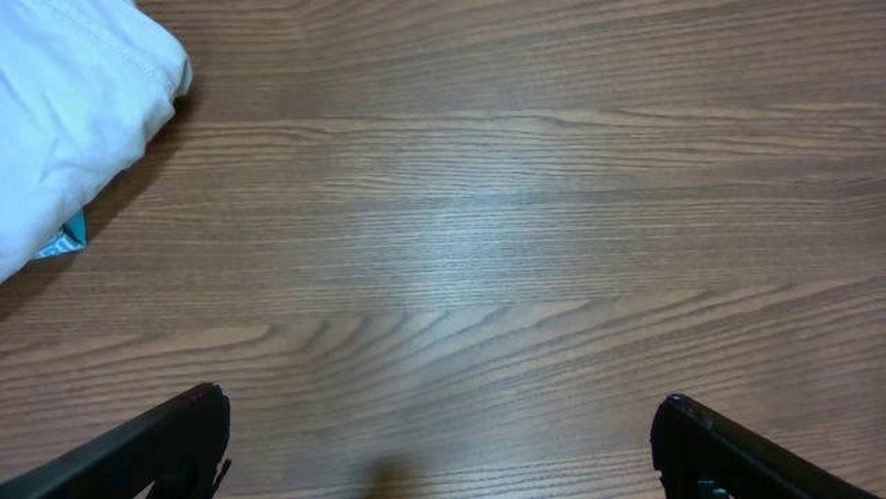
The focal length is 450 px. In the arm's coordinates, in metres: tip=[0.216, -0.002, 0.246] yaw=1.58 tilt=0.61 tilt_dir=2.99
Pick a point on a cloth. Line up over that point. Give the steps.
Cloth: at (93, 63)
Spot straight below the gripper: (405, 340)
Error right in the image ≈ -0.193 m
Error up in the image ≈ 0.168 m
Image right, in the arm's axes = (cos(yaw), sin(yaw)) = (cos(1.58), sin(1.58)) = (-0.009, 1.000)
Image up, in the arm's axes = (-sin(yaw), cos(yaw)) = (-1.000, -0.009)
Move = error right × image right + error up × image up = -0.193 × (-0.009, 1.000) + 0.168 × (-1.000, -0.009) = (-0.166, -0.195) m
Target = tip + move = (0.216, -0.002) + (-0.166, -0.195) = (0.050, -0.197) m
Distance to move = √((-0.166)² + (-0.195)²) = 0.256 m
Lined up before moving (within 0.02 m)? 0.256 ≥ 0.02, so no
